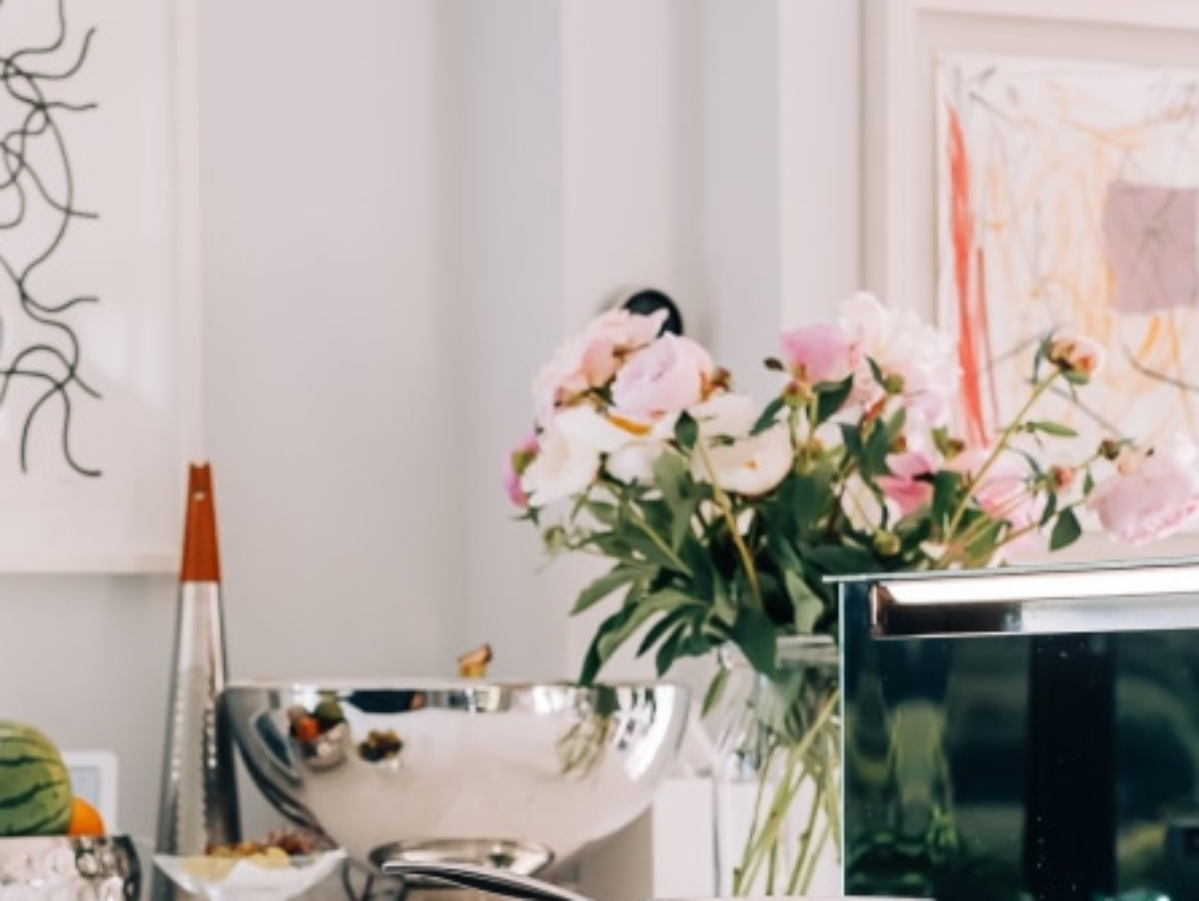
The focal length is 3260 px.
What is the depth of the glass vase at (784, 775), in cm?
248.2
